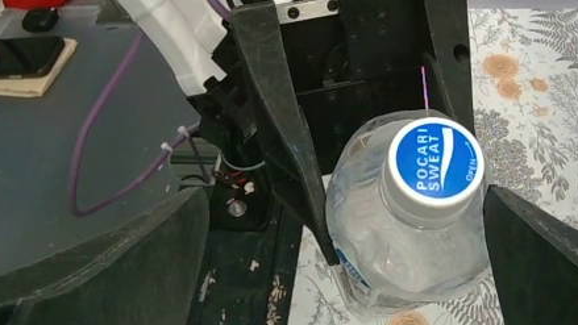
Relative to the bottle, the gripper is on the left.
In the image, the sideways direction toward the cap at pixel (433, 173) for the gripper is right.
